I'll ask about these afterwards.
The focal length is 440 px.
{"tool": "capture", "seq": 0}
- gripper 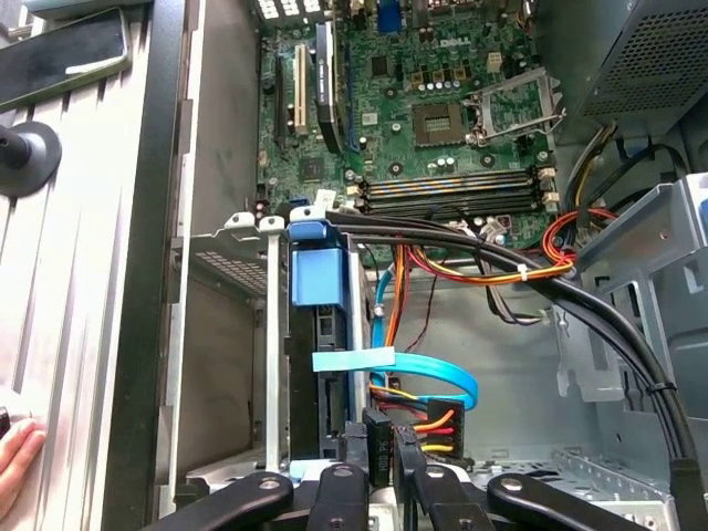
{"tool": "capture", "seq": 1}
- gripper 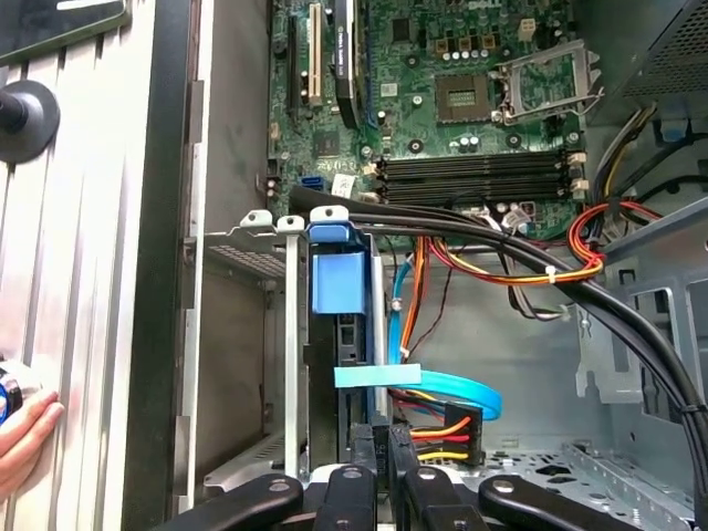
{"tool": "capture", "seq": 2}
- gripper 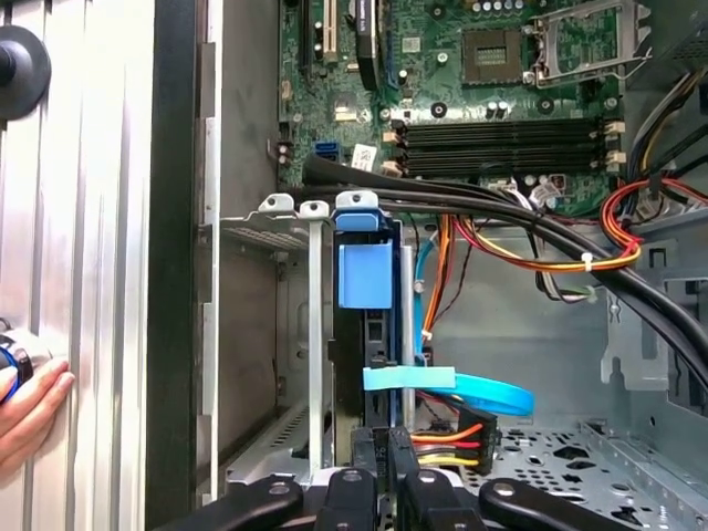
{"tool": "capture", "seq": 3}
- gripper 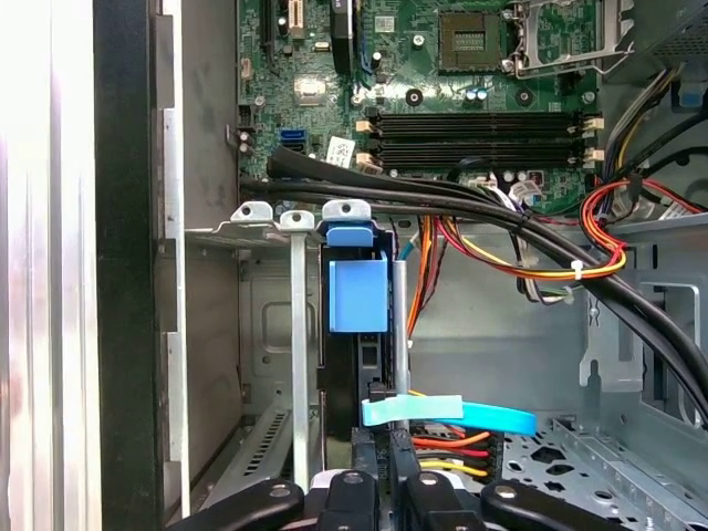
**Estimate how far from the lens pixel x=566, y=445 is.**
27.7 cm.

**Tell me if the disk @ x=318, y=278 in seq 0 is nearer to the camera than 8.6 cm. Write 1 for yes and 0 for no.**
0

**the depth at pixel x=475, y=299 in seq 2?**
32.7 cm.

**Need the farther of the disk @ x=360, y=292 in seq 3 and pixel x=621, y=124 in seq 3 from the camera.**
Pixel x=621, y=124 in seq 3.

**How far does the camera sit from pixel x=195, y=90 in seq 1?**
20.5 cm.

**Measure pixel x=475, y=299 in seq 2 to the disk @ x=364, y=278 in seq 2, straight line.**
17.2 cm.

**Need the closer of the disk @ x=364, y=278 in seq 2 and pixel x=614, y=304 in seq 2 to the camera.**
The disk @ x=364, y=278 in seq 2.

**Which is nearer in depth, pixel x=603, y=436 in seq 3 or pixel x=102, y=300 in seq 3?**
Pixel x=102, y=300 in seq 3.

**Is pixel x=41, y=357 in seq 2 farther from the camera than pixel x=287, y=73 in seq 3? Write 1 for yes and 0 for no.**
1

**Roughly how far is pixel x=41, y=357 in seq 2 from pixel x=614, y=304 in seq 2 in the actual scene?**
43.6 cm.

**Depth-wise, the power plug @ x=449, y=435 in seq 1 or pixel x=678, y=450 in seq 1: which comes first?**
The power plug @ x=449, y=435 in seq 1.

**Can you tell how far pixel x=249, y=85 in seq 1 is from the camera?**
33.0 cm.

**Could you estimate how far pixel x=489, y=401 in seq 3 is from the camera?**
31.7 cm.

